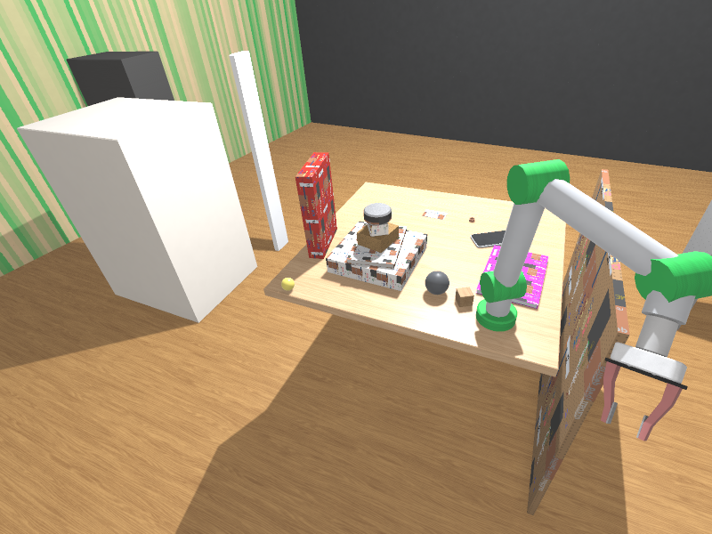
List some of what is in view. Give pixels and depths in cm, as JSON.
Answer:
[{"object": "can", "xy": [377, 214], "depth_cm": 113.3}, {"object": "box", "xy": [377, 240], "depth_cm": 115.5}, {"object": "ball", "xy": [437, 282], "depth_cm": 107.0}]

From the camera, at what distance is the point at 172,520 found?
133.9 cm

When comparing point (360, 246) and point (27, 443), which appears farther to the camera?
point (27, 443)

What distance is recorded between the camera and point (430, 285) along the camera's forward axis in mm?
1080

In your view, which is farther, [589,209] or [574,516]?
[574,516]

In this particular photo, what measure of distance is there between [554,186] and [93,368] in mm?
2168

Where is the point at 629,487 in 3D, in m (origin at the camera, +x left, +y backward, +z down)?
(-0.949, -1.326, 0.764)

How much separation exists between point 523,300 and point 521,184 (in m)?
0.436

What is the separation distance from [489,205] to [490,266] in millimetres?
426

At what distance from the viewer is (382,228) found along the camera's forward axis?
1.155 meters

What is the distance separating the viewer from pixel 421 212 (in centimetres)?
150.1

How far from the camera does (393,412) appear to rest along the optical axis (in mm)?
1611

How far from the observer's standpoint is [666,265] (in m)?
0.598

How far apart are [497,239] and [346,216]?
571mm

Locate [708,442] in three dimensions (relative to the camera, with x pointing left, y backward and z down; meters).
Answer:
(-1.317, -1.428, 0.656)

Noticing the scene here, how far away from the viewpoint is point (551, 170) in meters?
0.710

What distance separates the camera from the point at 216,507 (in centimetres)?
136.1

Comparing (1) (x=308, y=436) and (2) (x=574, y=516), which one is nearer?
(2) (x=574, y=516)
